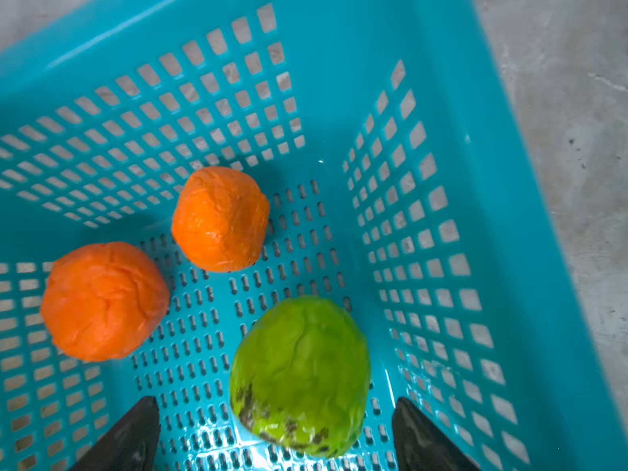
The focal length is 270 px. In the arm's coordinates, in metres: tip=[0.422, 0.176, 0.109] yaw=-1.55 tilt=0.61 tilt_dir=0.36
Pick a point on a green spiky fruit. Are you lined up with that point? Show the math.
Green spiky fruit: at (300, 376)
Going straight down, the gripper lands at: (285, 390)
Gap right in the image ≈ 0.006 m
Gap up in the image ≈ 0.004 m
Image right, in the arm's axes = (cos(yaw), sin(yaw)) = (cos(-1.55), sin(-1.55)) = (0.021, -1.000)
Image up, in the arm's axes = (-sin(yaw), cos(yaw)) = (1.000, 0.021)
Move = gap right · image right + gap up · image up = 0.006 · (0.021, -1.000) + 0.004 · (1.000, 0.021) = (0.004, -0.006) m
Target = tip + move = (0.422, 0.176) + (0.004, -0.006) = (0.426, 0.170) m
Distance to move = √(0.004² + (-0.006)²) = 0.007 m
Lined up (within 0.02 m)? 0.007 < 0.02, so yes
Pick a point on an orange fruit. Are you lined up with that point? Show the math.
Orange fruit: at (222, 209)
Going straight down, the gripper lands at: (285, 390)
Gap right in the image ≈ -0.035 m
Gap up in the image ≈ 0.076 m
Image right, in the arm's axes = (cos(yaw), sin(yaw)) = (cos(-1.55), sin(-1.55)) = (0.021, -1.000)
Image up, in the arm's axes = (-sin(yaw), cos(yaw)) = (1.000, 0.021)
Move = gap right · image right + gap up · image up = -0.035 · (0.021, -1.000) + 0.076 · (1.000, 0.021) = (0.075, 0.037) m
Target = tip + move = (0.422, 0.176) + (0.075, 0.037) = (0.497, 0.213) m
Distance to move = √(0.075² + 0.037²) = 0.084 m
Lined up (within 0.02 m)? 0.084 ≥ 0.02, so no
